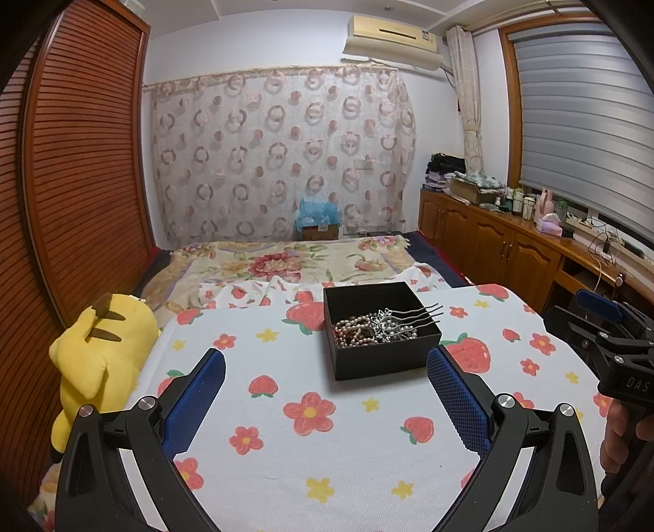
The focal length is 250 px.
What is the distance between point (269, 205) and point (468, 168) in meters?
1.762

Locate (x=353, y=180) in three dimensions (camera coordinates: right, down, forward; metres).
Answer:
(0.231, -0.845, 2.052)

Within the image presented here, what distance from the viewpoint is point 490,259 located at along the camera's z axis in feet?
4.592

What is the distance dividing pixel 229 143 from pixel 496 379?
2.167 m

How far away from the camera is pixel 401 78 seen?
1.633m

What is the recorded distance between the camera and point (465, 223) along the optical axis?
63.68 inches

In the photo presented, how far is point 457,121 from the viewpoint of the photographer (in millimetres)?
1848

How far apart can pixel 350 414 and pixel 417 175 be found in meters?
2.321

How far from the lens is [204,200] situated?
1893mm

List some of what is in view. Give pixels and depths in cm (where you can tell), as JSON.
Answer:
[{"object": "black open box", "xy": [384, 360], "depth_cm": 27.4}, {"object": "strawberry-print cloth", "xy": [311, 446], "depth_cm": 20.7}, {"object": "slatted wooden wardrobe", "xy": [82, 184]}, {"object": "yellow plush toy", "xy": [98, 356]}, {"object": "silver hair comb", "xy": [413, 317], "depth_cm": 33.9}, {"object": "floral bedspread", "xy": [286, 262], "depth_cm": 125.2}]

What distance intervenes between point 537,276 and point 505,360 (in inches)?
45.82

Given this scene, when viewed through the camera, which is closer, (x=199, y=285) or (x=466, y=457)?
(x=466, y=457)

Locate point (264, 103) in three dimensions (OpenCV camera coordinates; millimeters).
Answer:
(-502, -1409, 1627)

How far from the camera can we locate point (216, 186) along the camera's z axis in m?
1.864

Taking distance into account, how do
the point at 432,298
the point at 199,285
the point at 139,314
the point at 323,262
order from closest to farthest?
the point at 432,298 → the point at 139,314 → the point at 199,285 → the point at 323,262

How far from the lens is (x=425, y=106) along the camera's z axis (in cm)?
178.3

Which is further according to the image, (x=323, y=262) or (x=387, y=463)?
(x=323, y=262)

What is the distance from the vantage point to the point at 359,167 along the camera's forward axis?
2001 mm
